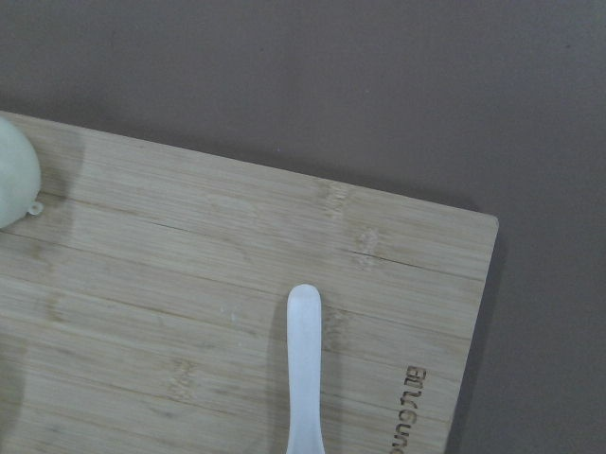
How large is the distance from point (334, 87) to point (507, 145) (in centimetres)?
9.7

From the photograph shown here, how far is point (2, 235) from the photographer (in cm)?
23.6

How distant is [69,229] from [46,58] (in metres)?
0.10

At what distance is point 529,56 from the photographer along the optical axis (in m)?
0.23

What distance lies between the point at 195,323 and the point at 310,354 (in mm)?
63

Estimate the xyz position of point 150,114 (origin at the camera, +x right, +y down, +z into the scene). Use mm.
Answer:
(-85, -63, 243)

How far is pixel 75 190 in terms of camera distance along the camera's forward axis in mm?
233

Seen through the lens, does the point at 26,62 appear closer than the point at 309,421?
No

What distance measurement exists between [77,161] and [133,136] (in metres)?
0.03

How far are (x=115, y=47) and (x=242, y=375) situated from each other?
192 mm

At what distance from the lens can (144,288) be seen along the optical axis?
234 millimetres

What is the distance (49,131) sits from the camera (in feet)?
0.76

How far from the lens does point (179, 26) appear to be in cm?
24.2

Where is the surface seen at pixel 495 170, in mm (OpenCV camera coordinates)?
(103, -32, 236)

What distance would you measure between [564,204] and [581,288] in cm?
4.6

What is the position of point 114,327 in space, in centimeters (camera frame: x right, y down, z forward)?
(-10.1, 5.3, 23.6)

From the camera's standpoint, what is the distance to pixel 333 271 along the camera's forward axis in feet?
0.76

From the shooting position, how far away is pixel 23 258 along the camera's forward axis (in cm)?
23.6

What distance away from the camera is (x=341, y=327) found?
231 mm
